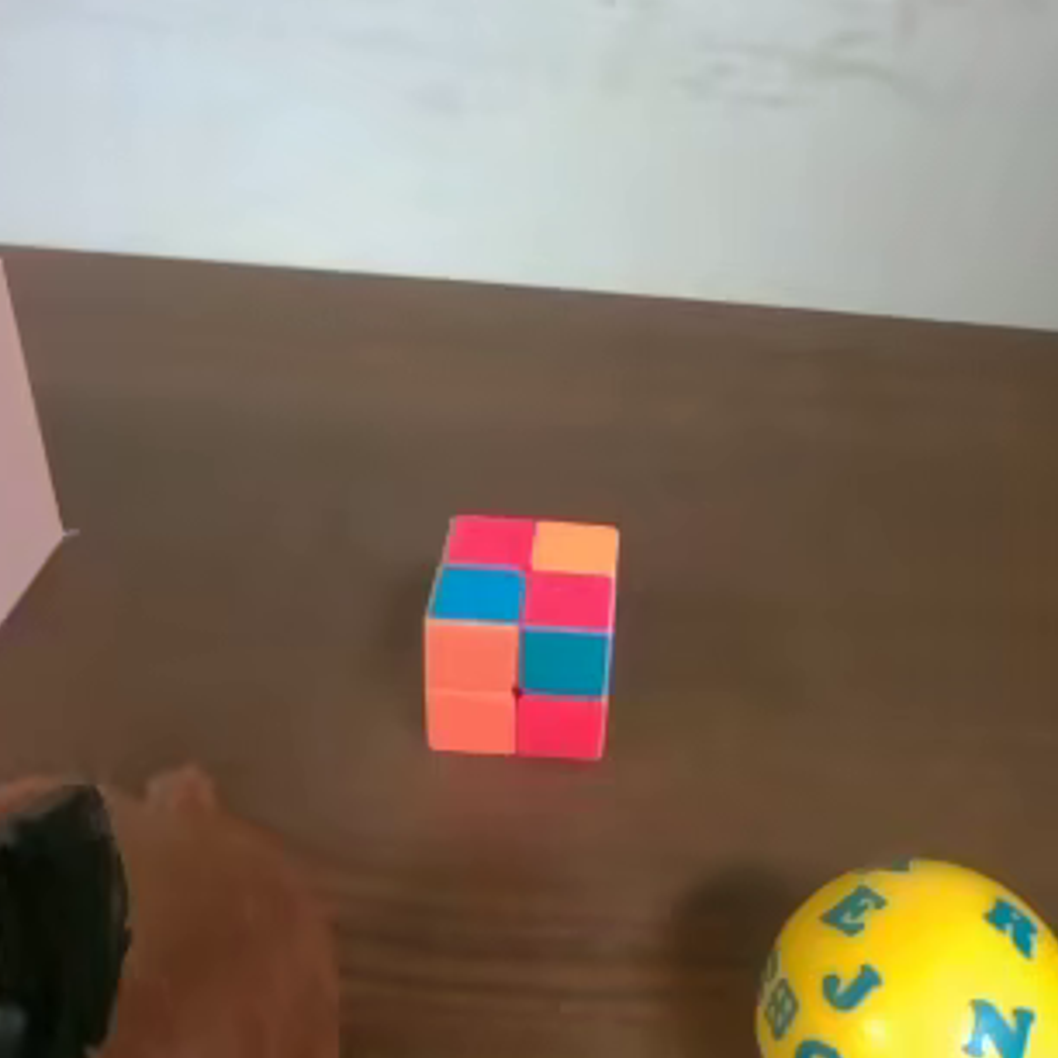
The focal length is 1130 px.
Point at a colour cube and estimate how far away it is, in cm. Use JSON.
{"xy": [520, 617], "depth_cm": 30.6}
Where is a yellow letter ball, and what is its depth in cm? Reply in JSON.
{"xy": [921, 973], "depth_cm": 20.6}
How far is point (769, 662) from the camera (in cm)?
37.4
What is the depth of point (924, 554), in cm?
43.8
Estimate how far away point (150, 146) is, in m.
0.585
